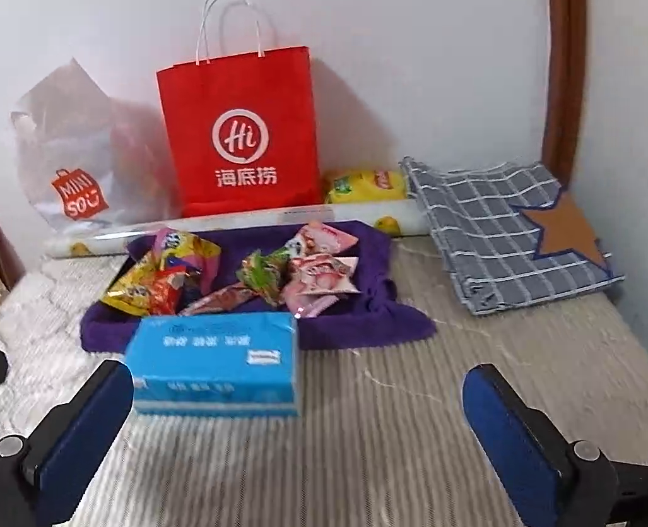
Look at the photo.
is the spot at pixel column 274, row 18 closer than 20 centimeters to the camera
no
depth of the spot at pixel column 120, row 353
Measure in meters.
I'd estimate 0.384 meters.
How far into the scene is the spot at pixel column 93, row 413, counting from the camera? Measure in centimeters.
That's 7.9 centimeters.
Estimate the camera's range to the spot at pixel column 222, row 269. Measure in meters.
I'd say 0.511 meters.
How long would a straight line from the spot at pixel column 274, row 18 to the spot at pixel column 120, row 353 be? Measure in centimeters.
Roughly 53.9 centimeters in a straight line.
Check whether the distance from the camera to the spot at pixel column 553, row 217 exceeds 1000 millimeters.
no
